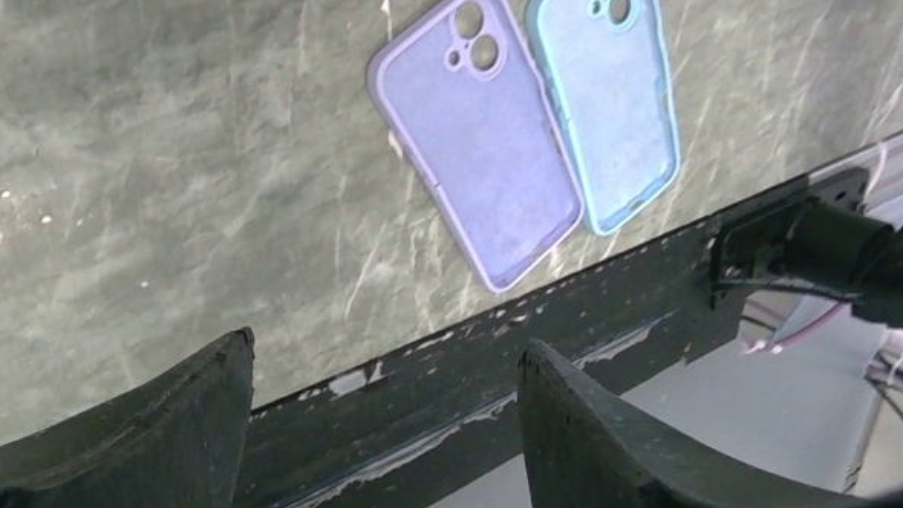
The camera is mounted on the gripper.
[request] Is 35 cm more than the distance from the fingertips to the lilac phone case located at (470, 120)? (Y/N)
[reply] Y
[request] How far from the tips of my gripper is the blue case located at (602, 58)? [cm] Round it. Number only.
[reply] 26
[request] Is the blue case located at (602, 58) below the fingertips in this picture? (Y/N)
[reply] N
